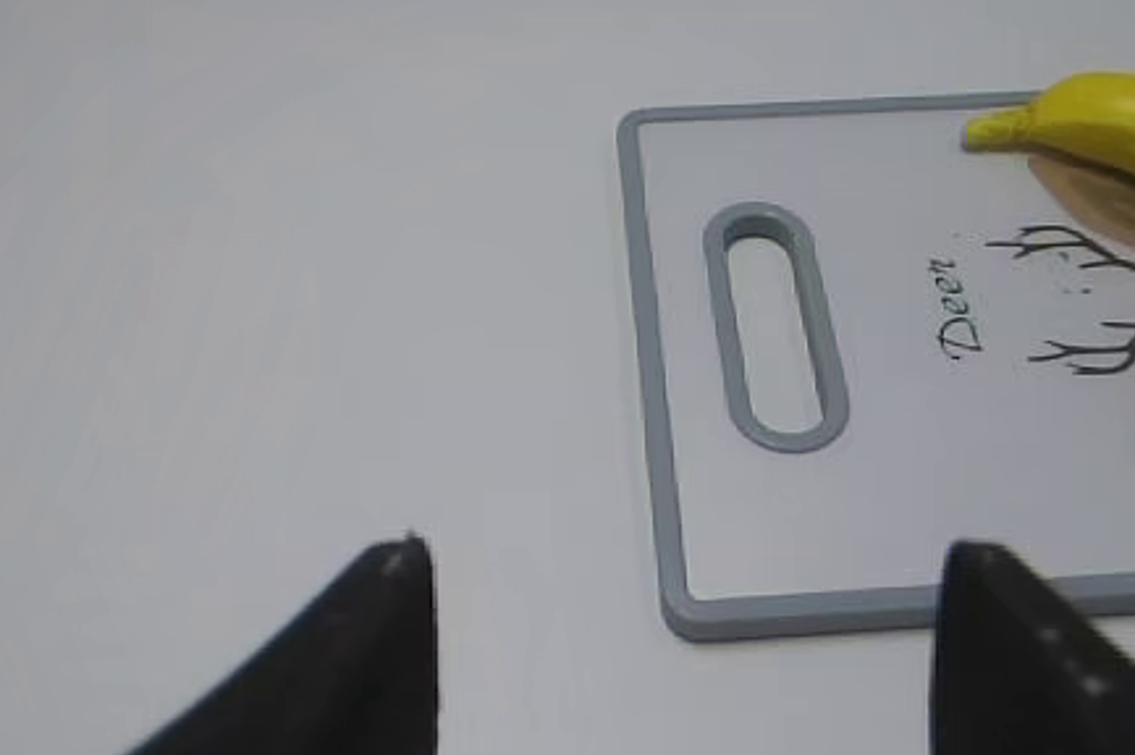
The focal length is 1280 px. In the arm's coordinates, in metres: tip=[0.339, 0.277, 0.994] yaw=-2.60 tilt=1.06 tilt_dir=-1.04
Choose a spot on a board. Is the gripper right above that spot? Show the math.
Board: at (958, 428)
Going straight down, the gripper lands: below the image
Gap right in the image ≈ 0.098 m
Gap up in the image ≈ 0.185 m
Image right, in the arm's axes = (cos(yaw), sin(yaw)) = (cos(-2.60), sin(-2.60)) = (-0.857, -0.516)
Image up, in the arm's axes = (-sin(yaw), cos(yaw)) = (0.516, -0.857)
Move = gap right · image right + gap up · image up = 0.098 · (-0.857, -0.516) + 0.185 · (0.516, -0.857) = (0.011, -0.209) m
New position = tip + move = (0.339, 0.277) + (0.011, -0.209) = (0.350, 0.068) m
Distance to move = √(0.011² + (-0.209)²) = 0.209 m
Lined up (within 0.02 m)? 0.209 ≥ 0.02, so no
